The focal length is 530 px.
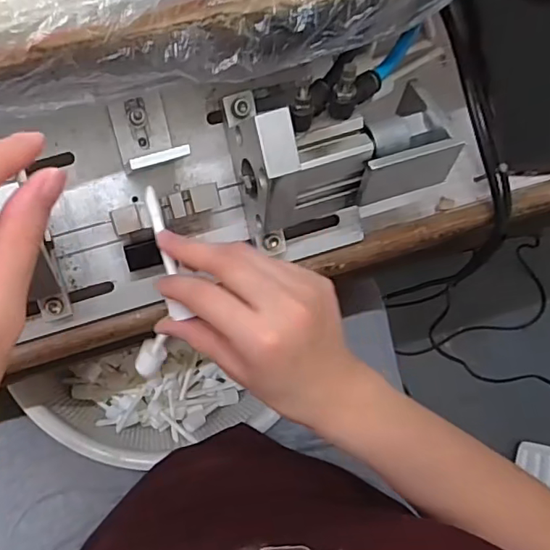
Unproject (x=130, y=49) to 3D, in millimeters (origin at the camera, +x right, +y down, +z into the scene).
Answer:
(-73, -107, 255)

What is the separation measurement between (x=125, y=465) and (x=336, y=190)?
0.342 m

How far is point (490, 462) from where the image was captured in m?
0.331

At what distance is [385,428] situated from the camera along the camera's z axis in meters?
0.319

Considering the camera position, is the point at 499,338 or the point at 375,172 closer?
the point at 375,172

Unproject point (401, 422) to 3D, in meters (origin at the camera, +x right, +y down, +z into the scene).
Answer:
(0.068, 0.088, 0.322)

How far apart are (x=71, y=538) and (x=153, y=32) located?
424 mm

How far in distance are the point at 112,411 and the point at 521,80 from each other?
50.4 centimetres

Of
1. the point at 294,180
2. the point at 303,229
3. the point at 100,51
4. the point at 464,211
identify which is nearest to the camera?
the point at 100,51

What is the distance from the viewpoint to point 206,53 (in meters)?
0.277

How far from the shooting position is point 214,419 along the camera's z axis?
59.2 cm

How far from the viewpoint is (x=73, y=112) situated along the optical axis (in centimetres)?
33.3

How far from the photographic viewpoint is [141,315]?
0.373 meters

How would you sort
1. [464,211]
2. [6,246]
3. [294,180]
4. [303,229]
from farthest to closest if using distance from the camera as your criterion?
[464,211], [303,229], [294,180], [6,246]

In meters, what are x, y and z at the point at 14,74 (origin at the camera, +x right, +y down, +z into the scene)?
(-0.127, -0.096, 0.242)

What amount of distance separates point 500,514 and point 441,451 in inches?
1.66

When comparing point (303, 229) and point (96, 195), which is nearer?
point (96, 195)

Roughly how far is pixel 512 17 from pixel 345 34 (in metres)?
0.248

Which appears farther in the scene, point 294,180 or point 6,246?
point 294,180

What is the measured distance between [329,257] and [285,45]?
0.170 metres

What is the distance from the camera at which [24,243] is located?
0.564 ft

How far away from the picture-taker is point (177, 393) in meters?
0.599

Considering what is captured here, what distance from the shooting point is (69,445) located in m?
0.498
